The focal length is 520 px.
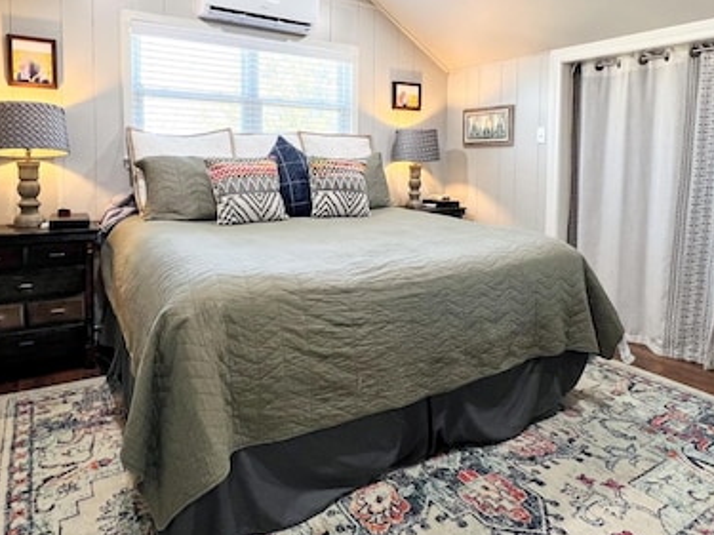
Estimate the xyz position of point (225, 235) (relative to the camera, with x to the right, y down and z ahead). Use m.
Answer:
(-0.56, -0.15, 2.24)

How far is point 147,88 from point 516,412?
2768 millimetres

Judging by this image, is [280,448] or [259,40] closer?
[280,448]

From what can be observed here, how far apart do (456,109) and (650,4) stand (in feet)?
6.00

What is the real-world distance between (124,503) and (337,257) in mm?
1021

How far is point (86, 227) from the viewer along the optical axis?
8.85 ft

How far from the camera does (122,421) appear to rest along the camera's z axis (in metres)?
2.29

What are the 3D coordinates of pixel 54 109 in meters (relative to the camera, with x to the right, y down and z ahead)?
(-1.55, -0.82, 2.59)

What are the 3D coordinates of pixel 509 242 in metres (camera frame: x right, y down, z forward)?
(0.64, -0.12, 2.14)

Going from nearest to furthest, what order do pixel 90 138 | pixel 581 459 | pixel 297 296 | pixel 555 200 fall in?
pixel 297 296, pixel 581 459, pixel 90 138, pixel 555 200

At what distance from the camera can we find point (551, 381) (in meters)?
2.27

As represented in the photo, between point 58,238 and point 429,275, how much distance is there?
193 cm

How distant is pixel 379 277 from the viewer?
5.63 feet

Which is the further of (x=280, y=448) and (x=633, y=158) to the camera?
(x=633, y=158)

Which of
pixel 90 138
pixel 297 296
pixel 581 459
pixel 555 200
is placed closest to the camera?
pixel 297 296

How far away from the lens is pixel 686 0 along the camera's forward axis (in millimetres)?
2492

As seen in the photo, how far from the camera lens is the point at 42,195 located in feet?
9.66

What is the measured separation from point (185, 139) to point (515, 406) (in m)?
2.27

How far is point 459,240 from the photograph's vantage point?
2165mm

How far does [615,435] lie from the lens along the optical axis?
2.17m

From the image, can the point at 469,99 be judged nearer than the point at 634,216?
No

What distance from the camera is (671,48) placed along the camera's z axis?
9.18ft

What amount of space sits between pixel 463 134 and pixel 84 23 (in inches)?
113
